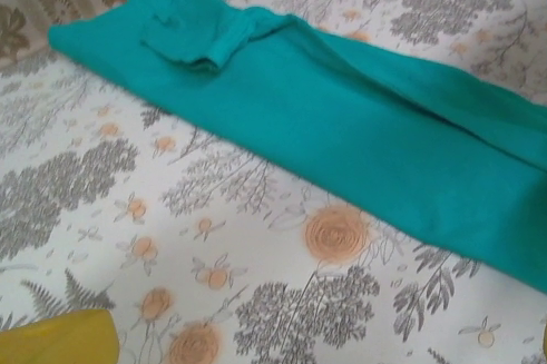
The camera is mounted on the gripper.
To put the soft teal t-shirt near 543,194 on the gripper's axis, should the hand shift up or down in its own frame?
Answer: Down.
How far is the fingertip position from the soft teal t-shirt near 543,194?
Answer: 22.9 cm.
